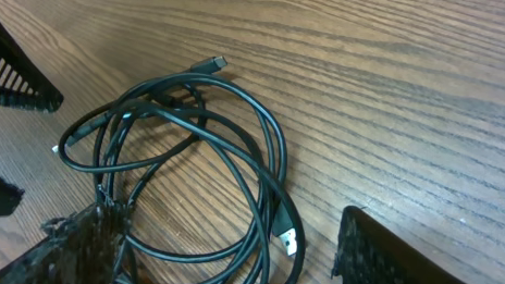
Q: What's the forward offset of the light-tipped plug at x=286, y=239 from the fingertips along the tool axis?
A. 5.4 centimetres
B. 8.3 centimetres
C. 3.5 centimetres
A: B
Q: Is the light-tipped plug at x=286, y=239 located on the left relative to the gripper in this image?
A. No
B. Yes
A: A
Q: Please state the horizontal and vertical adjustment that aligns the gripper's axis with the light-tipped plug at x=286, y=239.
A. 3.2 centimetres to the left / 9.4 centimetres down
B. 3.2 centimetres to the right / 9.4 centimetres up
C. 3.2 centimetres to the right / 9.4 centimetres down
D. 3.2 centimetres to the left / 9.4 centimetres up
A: C
